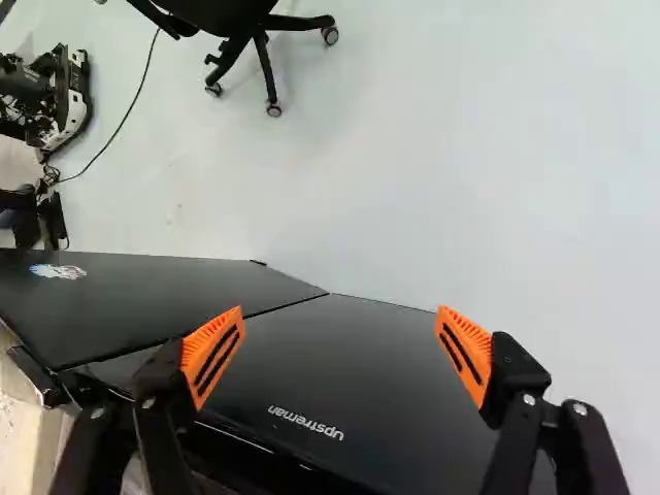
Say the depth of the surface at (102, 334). 290 millimetres
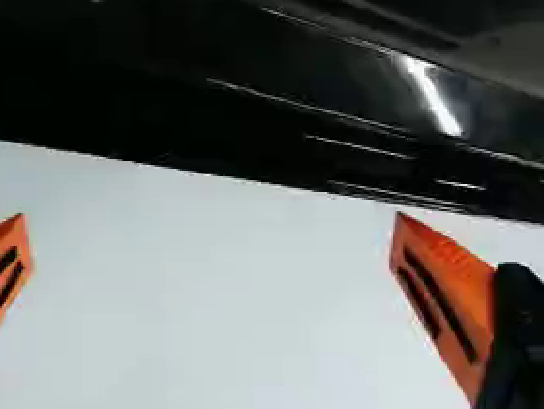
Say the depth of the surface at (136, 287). 931 millimetres
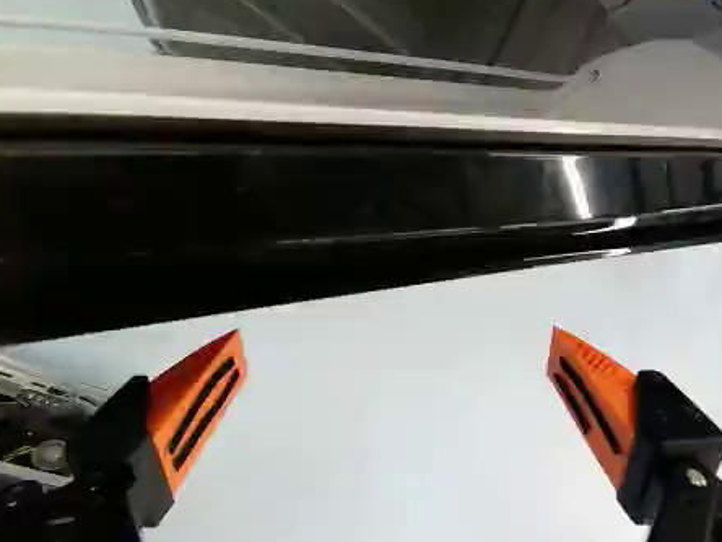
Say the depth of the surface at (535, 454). 1307 millimetres
